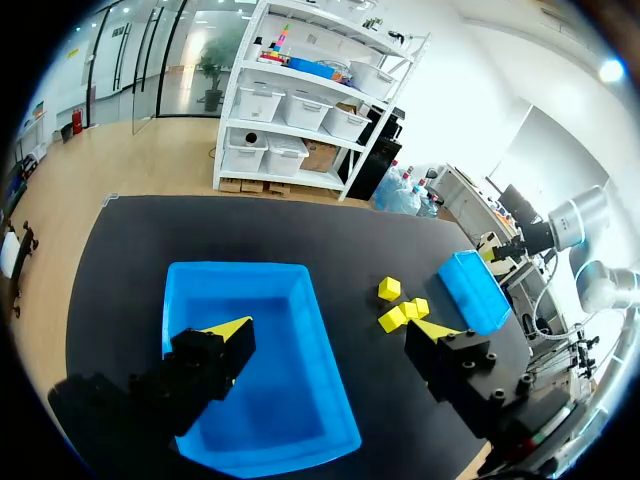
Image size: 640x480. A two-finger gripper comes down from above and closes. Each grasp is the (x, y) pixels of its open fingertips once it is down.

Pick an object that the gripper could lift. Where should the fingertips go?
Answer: [[369, 285], [402, 297]]

